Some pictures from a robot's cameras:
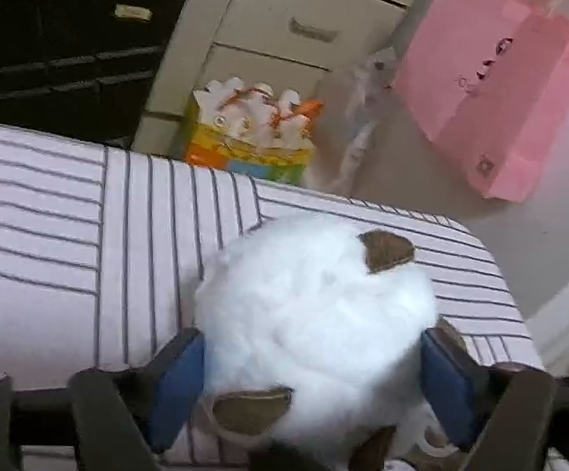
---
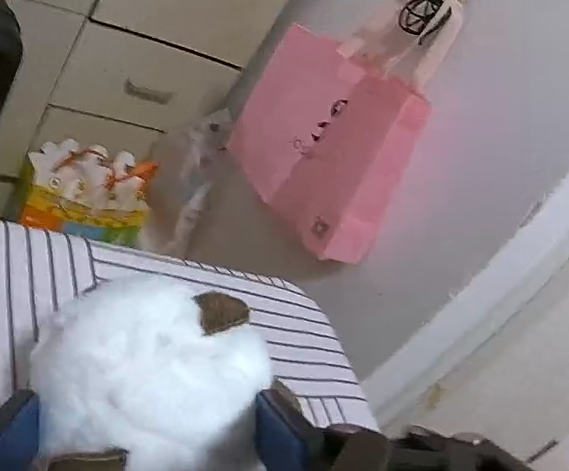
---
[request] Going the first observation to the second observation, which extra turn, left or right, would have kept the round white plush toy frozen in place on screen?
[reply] left
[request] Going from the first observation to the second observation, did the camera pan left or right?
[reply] right
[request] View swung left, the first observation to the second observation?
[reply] no
